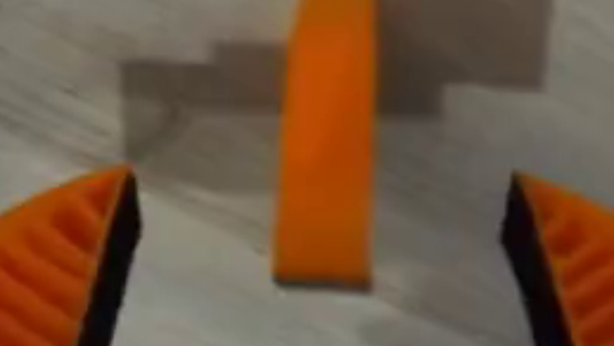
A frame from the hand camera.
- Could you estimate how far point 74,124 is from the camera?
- 10.4 inches
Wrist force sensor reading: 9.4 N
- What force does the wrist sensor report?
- 9.4 N
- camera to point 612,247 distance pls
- 6.2 inches
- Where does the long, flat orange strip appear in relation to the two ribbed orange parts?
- between them
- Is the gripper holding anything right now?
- No, it is open and not gripping anything.
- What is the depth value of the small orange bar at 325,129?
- 7.2 inches
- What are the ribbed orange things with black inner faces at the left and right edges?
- gripper fingers
